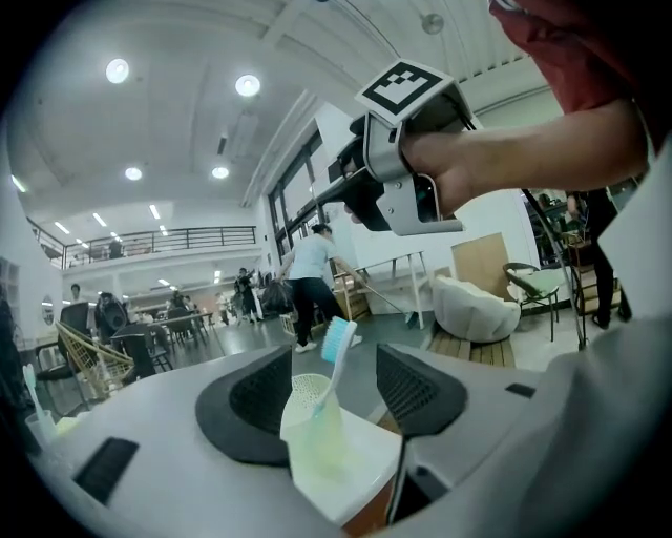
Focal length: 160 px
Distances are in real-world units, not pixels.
* **the spot at (282, 189) → the spot at (202, 308) length:** 4.8 m
* **the spot at (391, 297) → the spot at (319, 122) length:** 3.8 m
* **the spot at (317, 322) → the spot at (302, 129) length:** 4.3 m
